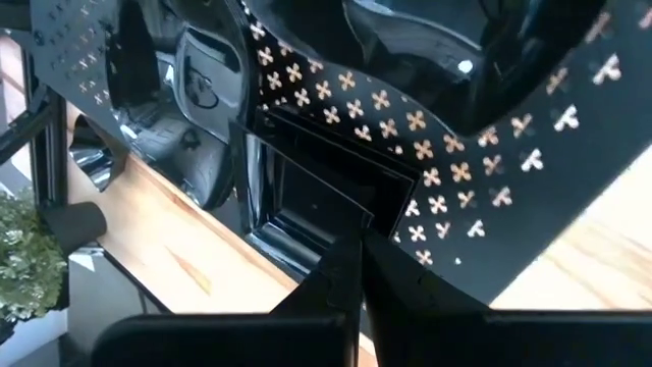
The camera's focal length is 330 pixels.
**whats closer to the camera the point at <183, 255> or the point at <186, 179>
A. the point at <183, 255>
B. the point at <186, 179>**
B

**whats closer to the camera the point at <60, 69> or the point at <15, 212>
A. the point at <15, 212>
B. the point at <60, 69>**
B

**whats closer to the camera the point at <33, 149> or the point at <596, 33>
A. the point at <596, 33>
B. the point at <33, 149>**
A

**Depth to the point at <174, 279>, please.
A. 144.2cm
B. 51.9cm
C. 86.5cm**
B

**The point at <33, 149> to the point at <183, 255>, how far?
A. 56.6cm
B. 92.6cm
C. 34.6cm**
C

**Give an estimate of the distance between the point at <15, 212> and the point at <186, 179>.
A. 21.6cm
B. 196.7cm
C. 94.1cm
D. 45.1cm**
D

